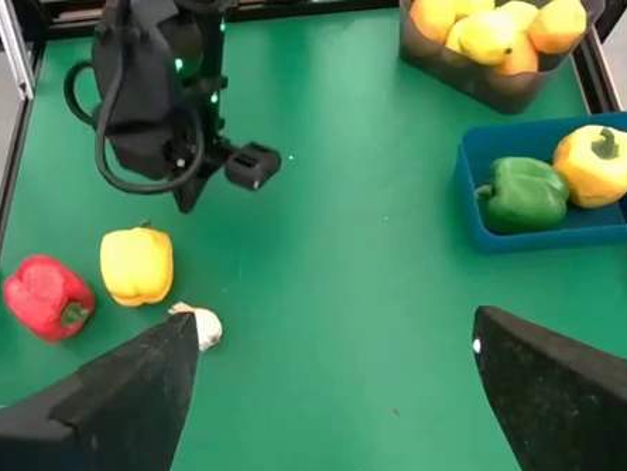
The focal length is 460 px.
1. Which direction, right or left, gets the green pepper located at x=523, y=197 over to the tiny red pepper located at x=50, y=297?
left
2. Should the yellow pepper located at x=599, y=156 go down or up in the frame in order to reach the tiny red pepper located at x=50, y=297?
down
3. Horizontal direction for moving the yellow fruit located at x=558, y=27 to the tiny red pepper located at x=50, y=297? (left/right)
left
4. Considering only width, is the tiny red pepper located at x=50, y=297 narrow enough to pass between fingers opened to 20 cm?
Yes.
